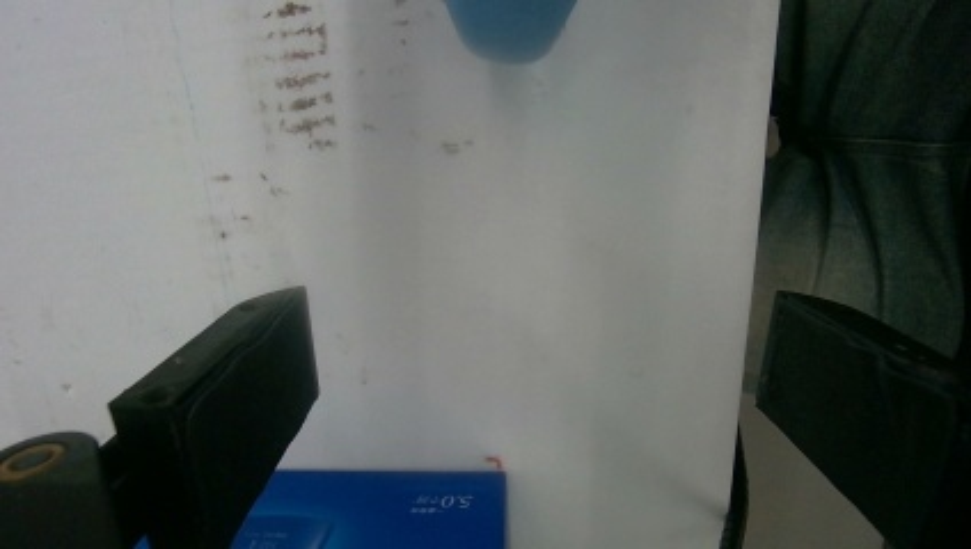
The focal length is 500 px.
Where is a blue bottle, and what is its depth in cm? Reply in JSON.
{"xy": [511, 28], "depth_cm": 24.4}
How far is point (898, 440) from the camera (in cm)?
6.6
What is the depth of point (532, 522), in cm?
31.5
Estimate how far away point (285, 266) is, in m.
0.280
